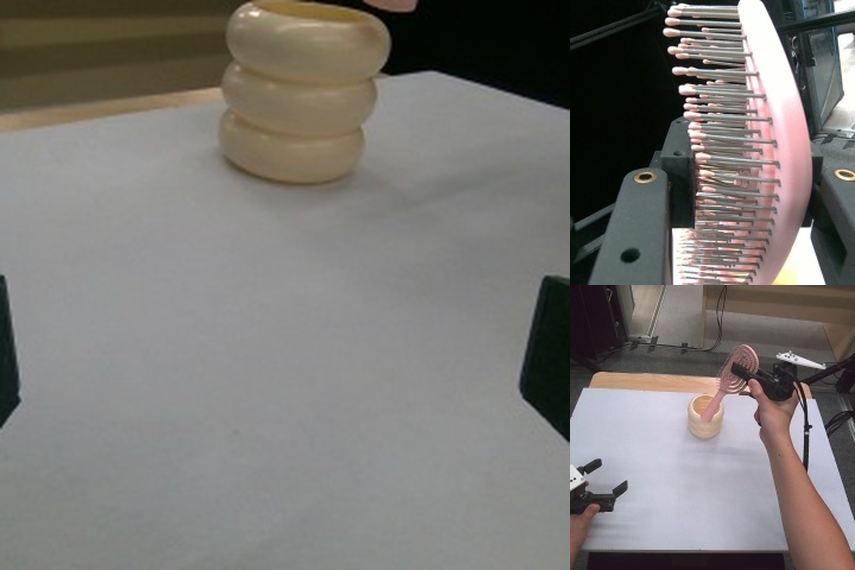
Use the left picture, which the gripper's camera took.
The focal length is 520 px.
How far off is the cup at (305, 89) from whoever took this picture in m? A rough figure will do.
Maybe 0.31 m.
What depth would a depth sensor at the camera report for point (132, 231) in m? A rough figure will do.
Approximately 0.27 m.
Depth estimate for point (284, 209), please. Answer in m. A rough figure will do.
It's roughly 0.32 m from the lens.
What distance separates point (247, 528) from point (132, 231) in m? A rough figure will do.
Roughly 0.17 m in a straight line.
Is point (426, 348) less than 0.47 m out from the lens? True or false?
True
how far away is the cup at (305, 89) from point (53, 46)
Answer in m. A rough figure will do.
Best guess: 1.32 m.
